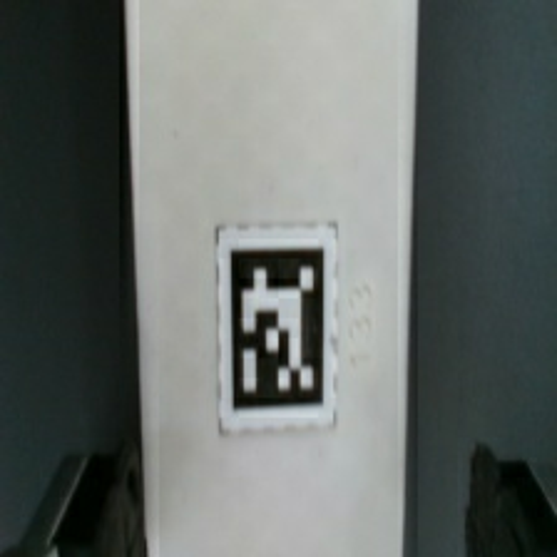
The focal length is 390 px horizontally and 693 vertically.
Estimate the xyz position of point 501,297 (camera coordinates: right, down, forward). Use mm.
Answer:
(67, 4, 121)

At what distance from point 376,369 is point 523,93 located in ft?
0.233

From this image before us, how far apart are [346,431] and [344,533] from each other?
0.014m

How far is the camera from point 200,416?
8.5 cm

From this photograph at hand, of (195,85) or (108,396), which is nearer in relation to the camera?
(195,85)

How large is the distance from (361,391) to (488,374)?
0.059 m

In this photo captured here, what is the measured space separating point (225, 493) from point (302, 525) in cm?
1.8

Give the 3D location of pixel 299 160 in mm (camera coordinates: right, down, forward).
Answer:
(4, -13, 82)

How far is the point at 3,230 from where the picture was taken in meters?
0.107

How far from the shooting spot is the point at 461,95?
0.375 feet

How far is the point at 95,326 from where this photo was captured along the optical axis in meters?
0.111

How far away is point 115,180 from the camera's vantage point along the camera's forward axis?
0.354 ft

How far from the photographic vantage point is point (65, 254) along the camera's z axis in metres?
0.109

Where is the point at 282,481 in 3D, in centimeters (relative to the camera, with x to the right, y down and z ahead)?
(0.0, 2.6, 8.8)

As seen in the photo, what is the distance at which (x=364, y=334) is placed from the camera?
0.087 meters

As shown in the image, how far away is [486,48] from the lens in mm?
114

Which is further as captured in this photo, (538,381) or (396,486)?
(538,381)

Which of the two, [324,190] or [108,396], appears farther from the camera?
[108,396]

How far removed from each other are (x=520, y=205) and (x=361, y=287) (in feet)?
0.215

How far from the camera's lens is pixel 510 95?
0.116m
